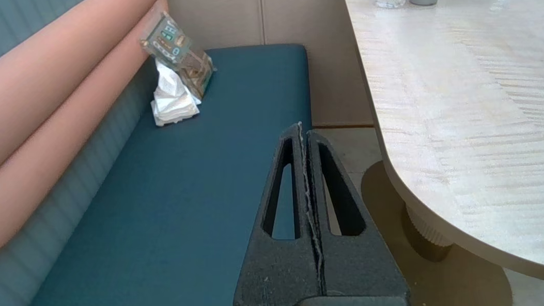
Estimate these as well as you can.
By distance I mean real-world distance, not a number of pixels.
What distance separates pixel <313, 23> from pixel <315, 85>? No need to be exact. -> 31cm
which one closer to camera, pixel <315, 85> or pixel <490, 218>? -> pixel <490, 218>
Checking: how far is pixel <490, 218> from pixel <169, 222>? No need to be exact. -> 62cm
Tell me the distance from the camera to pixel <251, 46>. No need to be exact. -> 148cm
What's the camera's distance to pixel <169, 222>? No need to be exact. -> 75cm
